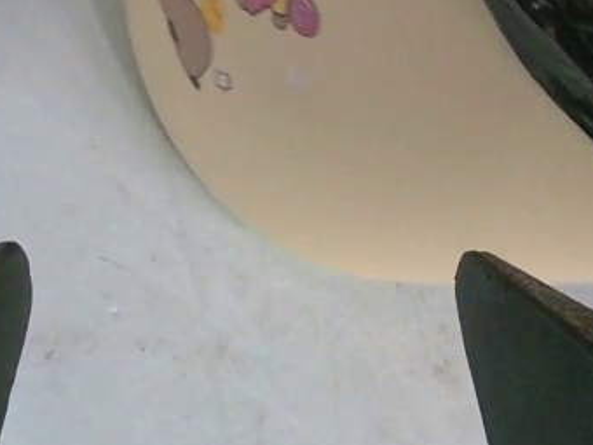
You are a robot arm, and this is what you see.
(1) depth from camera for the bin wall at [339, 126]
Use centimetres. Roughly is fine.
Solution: 19 cm.
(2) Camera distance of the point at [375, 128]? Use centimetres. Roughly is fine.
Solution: 18 cm.
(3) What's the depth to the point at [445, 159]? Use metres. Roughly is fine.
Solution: 0.17 m.
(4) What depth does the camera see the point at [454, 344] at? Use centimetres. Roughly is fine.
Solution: 33 cm.
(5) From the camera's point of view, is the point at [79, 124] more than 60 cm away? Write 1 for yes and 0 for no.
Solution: 0
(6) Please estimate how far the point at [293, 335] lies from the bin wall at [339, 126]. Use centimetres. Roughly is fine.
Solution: 11 cm.
